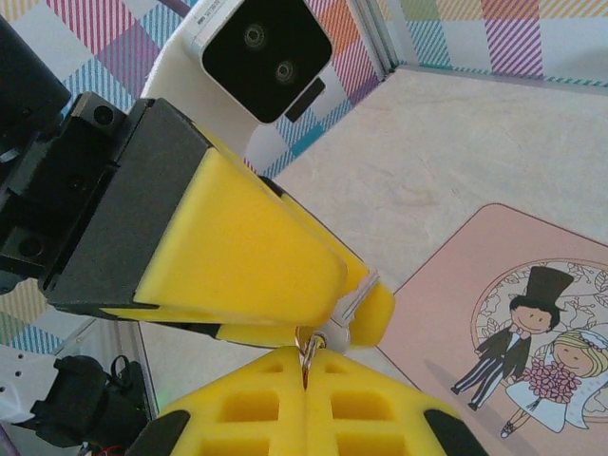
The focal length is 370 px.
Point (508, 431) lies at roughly 9.2 inches from the camera.
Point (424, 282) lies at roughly 13.1 inches from the camera.
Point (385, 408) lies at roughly 2.7 inches from the camera.
